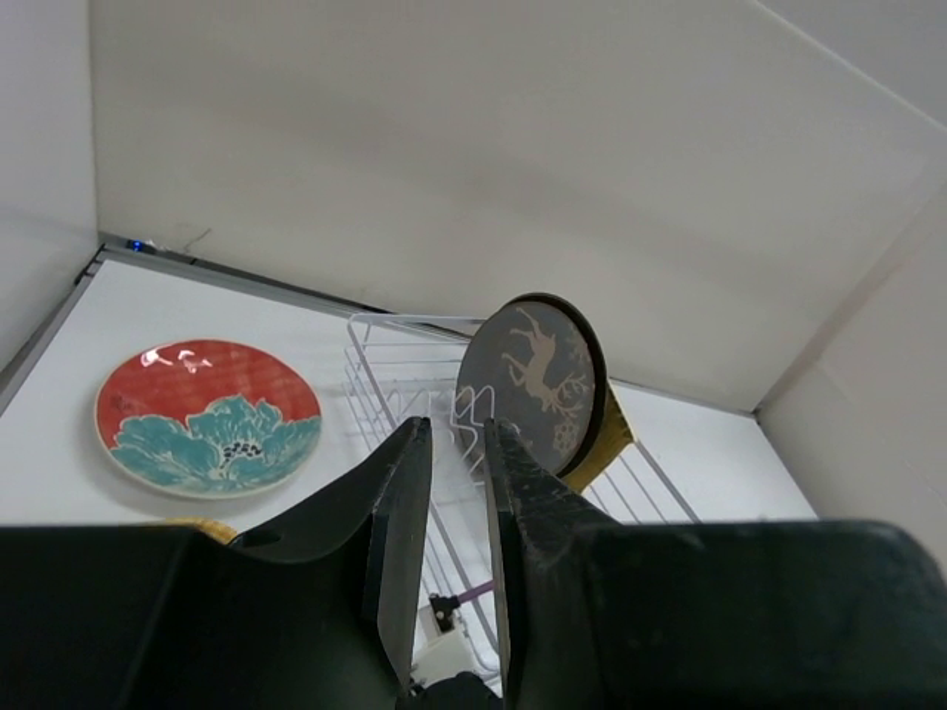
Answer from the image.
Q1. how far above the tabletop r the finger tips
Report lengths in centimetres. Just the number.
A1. 39.9

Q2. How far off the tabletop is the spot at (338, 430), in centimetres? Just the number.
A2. 0.0

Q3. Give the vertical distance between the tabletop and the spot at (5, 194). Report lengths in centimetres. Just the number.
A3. 14.9

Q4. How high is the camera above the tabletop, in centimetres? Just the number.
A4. 49.9

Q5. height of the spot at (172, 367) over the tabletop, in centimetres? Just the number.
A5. 1.9

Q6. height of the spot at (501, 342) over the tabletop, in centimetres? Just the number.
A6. 13.0

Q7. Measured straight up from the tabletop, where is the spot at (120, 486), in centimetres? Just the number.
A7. 0.0

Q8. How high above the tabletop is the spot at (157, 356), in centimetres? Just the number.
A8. 2.5

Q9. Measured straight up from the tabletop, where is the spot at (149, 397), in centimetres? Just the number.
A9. 1.6

